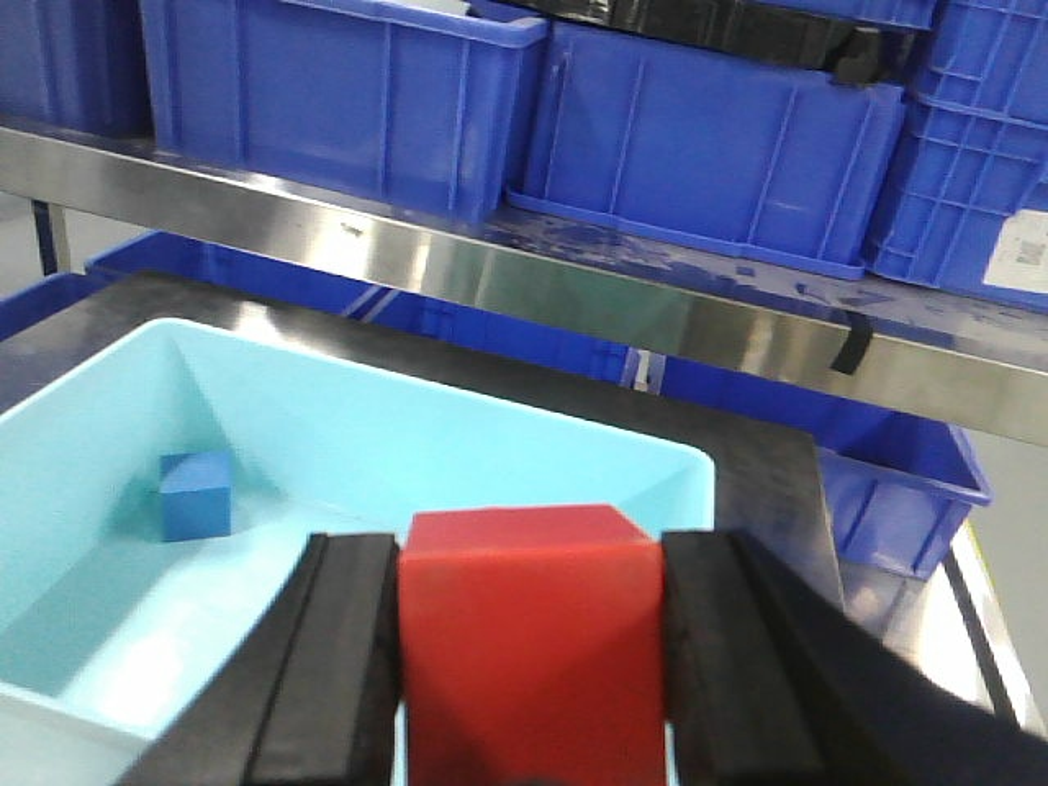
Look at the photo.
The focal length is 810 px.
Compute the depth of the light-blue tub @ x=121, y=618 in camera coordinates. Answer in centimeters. 39.8 cm
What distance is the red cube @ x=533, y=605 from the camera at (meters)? 0.103 m
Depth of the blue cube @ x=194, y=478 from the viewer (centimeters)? 44.2 cm
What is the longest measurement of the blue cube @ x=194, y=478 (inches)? 1.8 in
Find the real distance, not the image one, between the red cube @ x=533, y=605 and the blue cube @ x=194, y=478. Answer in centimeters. 38.5 cm
